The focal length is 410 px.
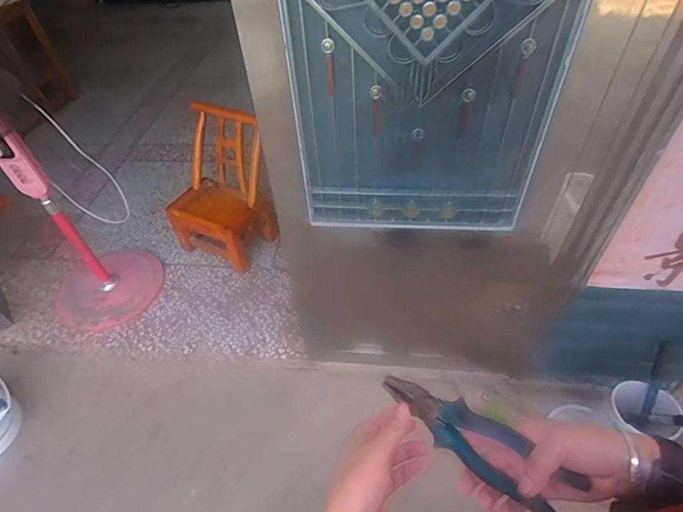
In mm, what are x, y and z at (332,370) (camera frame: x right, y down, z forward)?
(-33, 414, 1504)

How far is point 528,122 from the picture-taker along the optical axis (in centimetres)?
77.7

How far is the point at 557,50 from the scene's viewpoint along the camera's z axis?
0.649m

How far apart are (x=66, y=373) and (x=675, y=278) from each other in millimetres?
1936

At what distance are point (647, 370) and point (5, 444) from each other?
6.789 ft

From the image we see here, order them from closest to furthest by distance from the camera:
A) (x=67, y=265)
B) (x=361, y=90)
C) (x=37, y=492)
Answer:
(x=361, y=90) → (x=37, y=492) → (x=67, y=265)

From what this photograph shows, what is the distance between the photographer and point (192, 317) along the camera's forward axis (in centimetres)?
162.6

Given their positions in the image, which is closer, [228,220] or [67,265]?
[228,220]

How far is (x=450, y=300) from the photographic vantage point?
1.420m

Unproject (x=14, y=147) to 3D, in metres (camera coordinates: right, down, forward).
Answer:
(-0.962, -0.320, 1.221)

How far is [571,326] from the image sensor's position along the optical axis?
1.295 meters

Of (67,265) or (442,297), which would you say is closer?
(442,297)

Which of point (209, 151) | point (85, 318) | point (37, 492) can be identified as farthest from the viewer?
point (209, 151)

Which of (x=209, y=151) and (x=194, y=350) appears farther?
(x=209, y=151)

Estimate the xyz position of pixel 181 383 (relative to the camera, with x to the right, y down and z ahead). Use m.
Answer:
(-0.589, 0.470, 1.530)

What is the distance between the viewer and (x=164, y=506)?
53.17 inches

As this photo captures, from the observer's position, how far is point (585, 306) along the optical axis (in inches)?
47.35

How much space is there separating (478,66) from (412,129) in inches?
6.12

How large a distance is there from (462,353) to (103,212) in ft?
6.326

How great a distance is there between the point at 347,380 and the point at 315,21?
1163mm

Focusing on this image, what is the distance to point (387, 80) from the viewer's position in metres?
0.726

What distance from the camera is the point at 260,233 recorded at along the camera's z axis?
5.802ft

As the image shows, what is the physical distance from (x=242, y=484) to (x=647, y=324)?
1.384 meters
